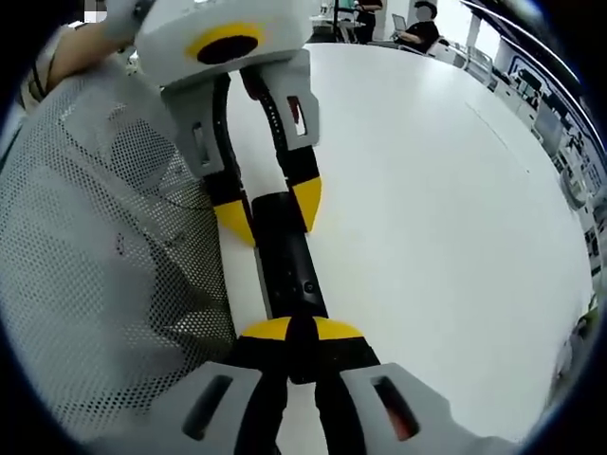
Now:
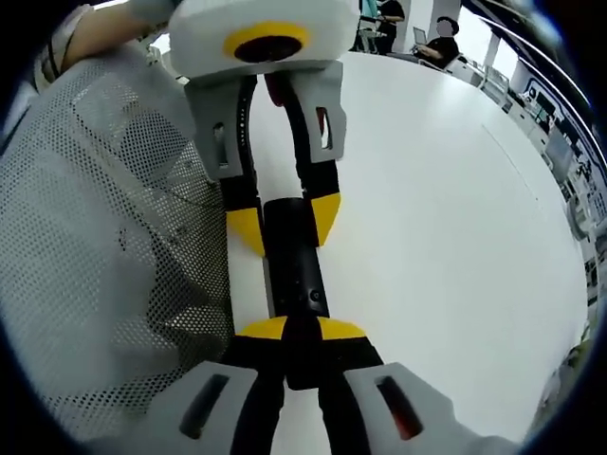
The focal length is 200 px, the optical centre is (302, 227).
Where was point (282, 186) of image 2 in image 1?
[269, 182]
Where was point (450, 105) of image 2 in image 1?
[435, 88]
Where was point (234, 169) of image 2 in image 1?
[216, 165]
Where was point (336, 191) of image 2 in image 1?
[316, 175]
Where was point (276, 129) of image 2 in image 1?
[260, 127]
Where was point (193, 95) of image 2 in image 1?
[172, 98]
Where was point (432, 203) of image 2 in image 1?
[421, 185]
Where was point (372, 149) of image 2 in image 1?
[356, 137]
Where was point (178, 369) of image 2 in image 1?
[181, 370]
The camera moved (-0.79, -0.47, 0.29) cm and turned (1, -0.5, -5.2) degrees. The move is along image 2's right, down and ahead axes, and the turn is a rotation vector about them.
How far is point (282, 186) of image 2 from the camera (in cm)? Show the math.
In image 1: (269, 182)
Lens distortion: small
With the camera's turn undone = (269, 182) rotated by (-1, 0.5, 5.2) degrees = (275, 183)
Shift in x = 275 - 282 = -7 px, too small to triangulate
Estimated depth ~ 19.4 cm
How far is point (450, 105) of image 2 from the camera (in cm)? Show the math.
In image 1: (435, 88)
Lens distortion: too large to triangulate
Estimated depth ~ 32.4 cm
